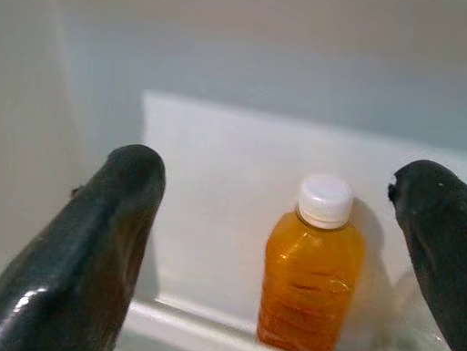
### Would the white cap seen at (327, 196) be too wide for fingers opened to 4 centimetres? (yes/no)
No.

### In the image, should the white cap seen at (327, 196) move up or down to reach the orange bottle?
Down.

